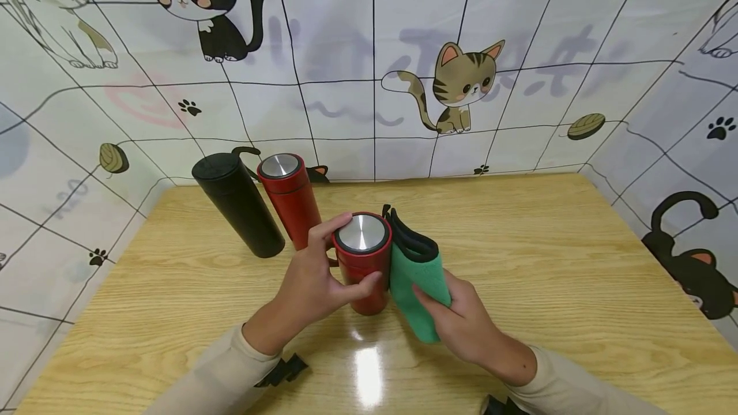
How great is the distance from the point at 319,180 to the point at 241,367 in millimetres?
420

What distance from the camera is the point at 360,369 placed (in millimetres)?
1825

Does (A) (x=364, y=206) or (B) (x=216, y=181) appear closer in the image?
(B) (x=216, y=181)

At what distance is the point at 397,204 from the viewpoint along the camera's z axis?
60.2 cm

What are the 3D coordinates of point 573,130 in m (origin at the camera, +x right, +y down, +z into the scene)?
(0.411, -0.171, 0.539)

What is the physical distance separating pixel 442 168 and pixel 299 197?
0.33 meters

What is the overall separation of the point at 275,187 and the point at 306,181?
42 mm

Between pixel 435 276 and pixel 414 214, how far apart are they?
317 millimetres

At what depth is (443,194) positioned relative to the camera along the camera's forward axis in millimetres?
616

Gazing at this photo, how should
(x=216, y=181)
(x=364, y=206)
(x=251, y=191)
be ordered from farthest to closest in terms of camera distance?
(x=364, y=206) → (x=251, y=191) → (x=216, y=181)

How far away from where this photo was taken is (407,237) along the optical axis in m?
0.30

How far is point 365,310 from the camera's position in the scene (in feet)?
1.42

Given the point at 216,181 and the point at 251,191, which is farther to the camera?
the point at 251,191

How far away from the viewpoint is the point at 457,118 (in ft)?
1.62

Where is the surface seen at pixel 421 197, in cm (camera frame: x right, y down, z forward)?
(12.8, -2.9, 61.4)

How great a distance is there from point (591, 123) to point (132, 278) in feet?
3.01

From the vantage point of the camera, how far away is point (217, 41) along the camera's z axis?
1.291 ft

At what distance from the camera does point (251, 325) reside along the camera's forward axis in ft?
1.00

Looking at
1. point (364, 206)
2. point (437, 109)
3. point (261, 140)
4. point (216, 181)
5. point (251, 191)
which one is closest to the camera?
point (216, 181)

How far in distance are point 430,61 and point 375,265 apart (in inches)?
13.58

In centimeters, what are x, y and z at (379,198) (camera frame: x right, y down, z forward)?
(3.4, -2.6, 61.4)

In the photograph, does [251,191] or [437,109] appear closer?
[251,191]

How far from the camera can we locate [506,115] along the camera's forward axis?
0.51m
